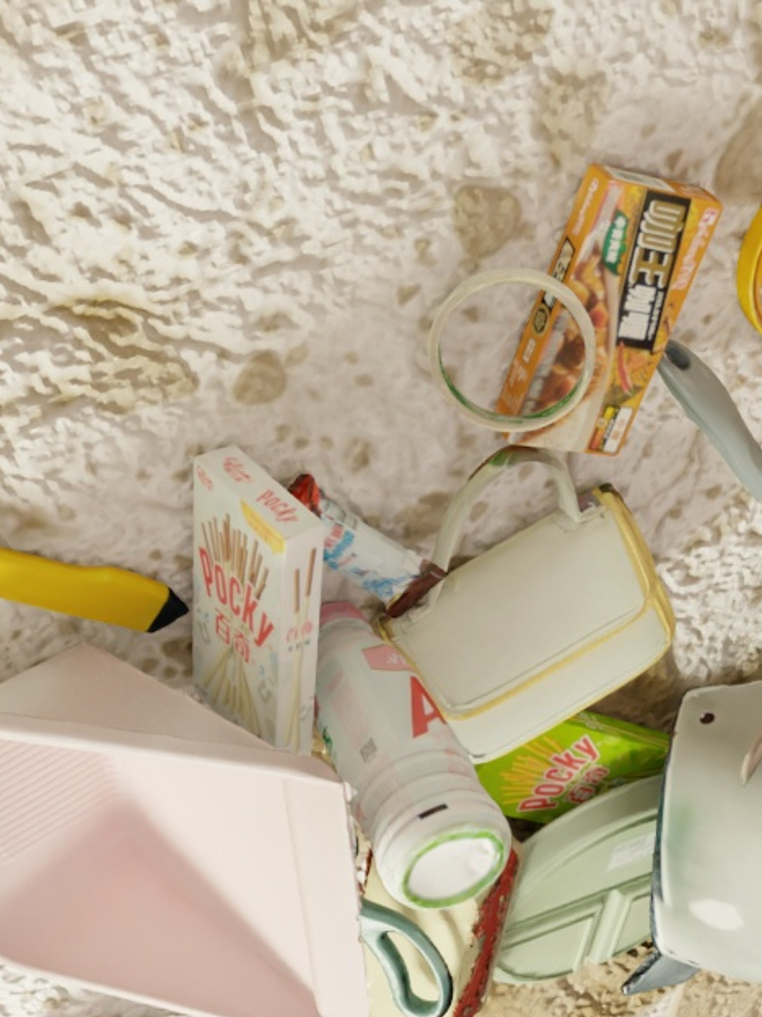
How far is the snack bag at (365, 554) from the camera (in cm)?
80.6
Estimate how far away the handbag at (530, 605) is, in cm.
87.1
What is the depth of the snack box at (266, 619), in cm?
77.8
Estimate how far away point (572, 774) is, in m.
0.99
